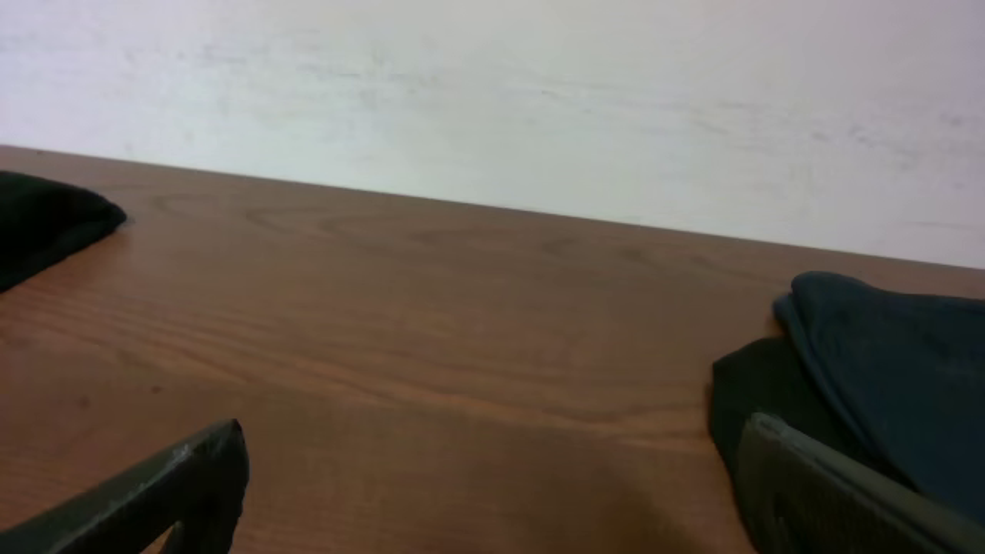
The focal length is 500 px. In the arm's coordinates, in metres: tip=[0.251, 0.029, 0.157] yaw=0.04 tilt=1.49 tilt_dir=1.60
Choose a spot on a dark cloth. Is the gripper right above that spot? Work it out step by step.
Dark cloth: pixel (890, 345)
Spot straight below the gripper: below the image
Gap right in the image ≈ 0.291 m
Gap up in the image ≈ 0.216 m
Image right, in the arm's axes = (cos(yaw), sin(yaw)) = (cos(0.04), sin(0.04)) = (0.999, 0.040)
Image up, in the arm's axes = (-sin(yaw), cos(yaw)) = (-0.040, 0.999)
Move = gap right · image right + gap up · image up = 0.291 · (0.999, 0.040) + 0.216 · (-0.040, 0.999) = (0.282, 0.227) m
Target = tip + move = (0.251, 0.029) + (0.282, 0.227) = (0.533, 0.256) m
Distance to move = √(0.282² + 0.227²) = 0.362 m
Lined up (within 0.02 m)? 0.362 ≥ 0.02, so no
